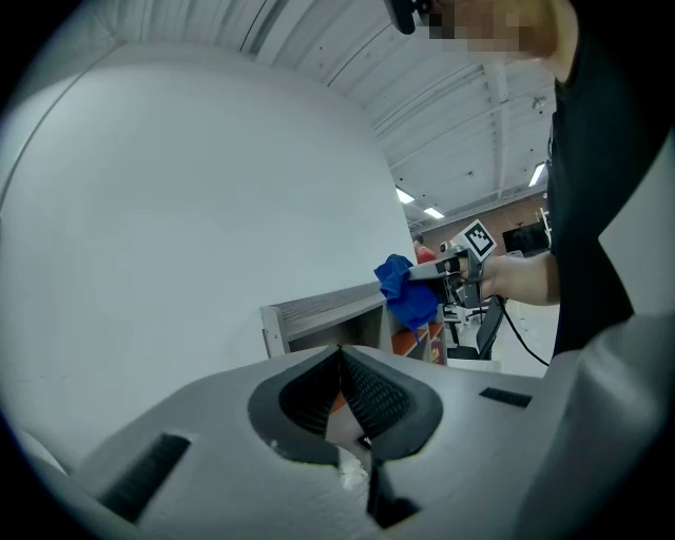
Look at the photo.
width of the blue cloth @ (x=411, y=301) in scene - 7.2 centimetres
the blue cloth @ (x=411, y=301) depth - 28.4 centimetres
